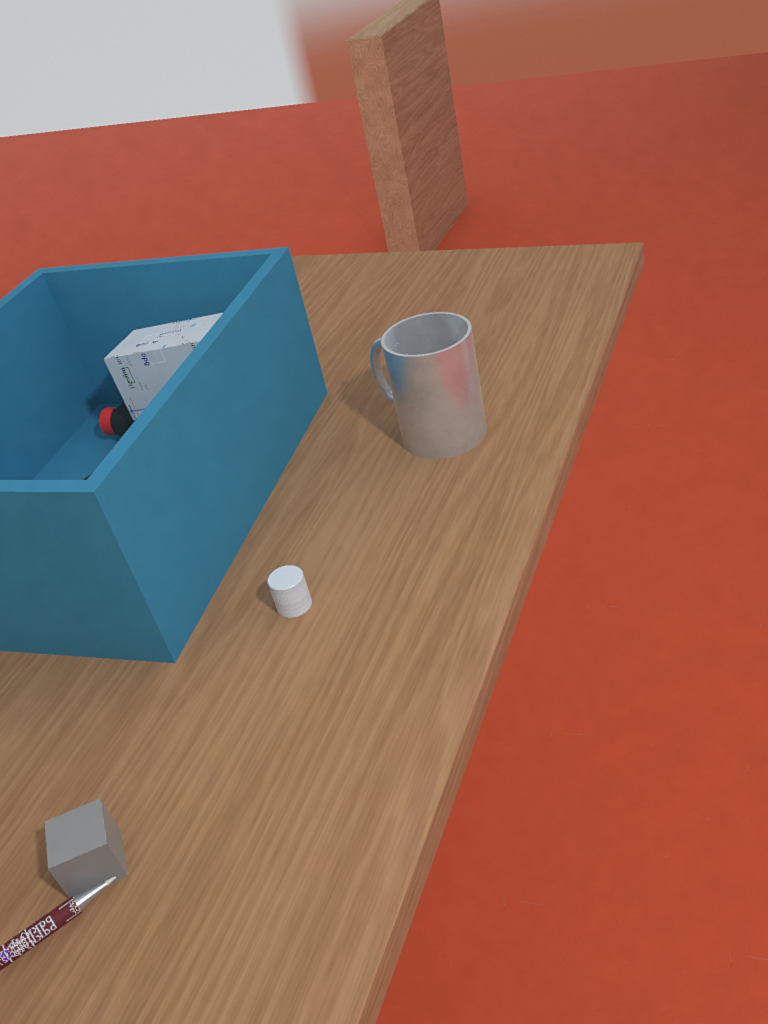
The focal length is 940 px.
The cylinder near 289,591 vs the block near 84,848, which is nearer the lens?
block
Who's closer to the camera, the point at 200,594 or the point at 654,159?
point at 200,594
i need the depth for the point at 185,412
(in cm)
74.8
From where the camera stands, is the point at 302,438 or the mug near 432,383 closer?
mug near 432,383
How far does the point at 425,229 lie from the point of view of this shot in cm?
311.6
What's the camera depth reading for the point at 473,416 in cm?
87.6
